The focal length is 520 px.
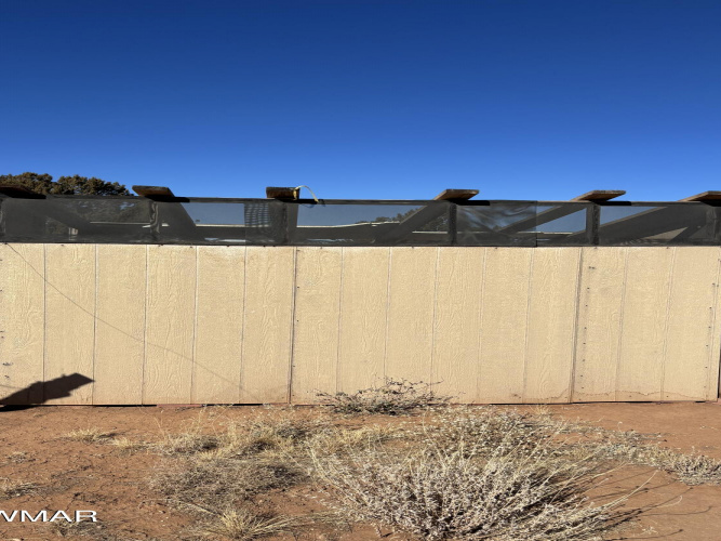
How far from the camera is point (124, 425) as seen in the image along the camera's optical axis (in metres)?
5.09

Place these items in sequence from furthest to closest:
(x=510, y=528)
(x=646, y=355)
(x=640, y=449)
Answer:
1. (x=646, y=355)
2. (x=640, y=449)
3. (x=510, y=528)

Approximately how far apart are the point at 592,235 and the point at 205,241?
445cm

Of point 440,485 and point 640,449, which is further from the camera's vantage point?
point 640,449

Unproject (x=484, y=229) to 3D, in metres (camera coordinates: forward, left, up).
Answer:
(6.08, -1.43, 0.47)

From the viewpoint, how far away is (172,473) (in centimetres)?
376

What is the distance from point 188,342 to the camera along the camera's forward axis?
575 cm

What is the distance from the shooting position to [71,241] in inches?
218

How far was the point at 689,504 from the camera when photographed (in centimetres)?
343

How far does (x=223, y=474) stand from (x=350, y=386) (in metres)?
2.42

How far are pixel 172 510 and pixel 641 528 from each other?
282 centimetres

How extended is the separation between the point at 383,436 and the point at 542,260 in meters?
2.88

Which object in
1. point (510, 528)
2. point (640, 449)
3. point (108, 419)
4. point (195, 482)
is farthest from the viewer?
point (108, 419)

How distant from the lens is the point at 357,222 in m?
5.97

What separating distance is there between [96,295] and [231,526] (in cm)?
366

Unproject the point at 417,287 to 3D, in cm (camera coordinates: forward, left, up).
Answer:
(599, -65, -19)

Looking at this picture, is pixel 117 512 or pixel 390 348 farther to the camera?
pixel 390 348

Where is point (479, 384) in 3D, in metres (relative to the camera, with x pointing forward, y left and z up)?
(6.11, -1.38, -1.33)

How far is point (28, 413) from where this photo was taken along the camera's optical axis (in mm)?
5355

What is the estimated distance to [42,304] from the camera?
5537 mm

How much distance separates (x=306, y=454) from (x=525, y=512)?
1809mm

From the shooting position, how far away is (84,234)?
220 inches

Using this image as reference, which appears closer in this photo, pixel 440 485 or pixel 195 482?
pixel 440 485
